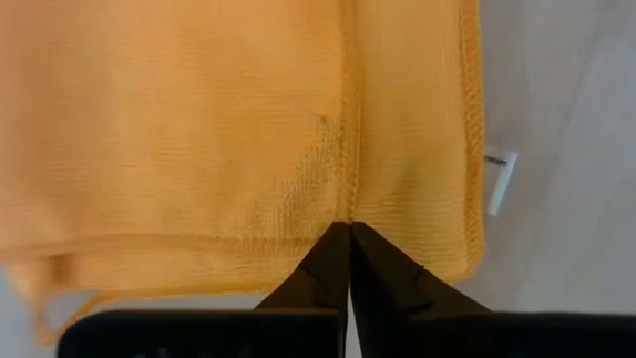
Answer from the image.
**Tell me how far it is between point (402, 120) and the small white tag @ (500, 180). (in cm) Round it.**
Close to 4 cm.

**How much distance separates the camera from the small white tag @ (500, 180)? (in cm) Round it.**
Around 12 cm.

**Point (30, 263) — depth? (in cm) Round it.**
13 cm or so.

**How far from the camera would you say point (402, 120) is? (in cm) Round it.**
That's 11 cm.

**Measure the straight-line distance from point (297, 164) to point (621, 21). (in cm) Round it.**
roughly 10 cm

**What's the range from the camera to point (621, 21)? (in cm) Round it.**
It's roughly 10 cm from the lens.

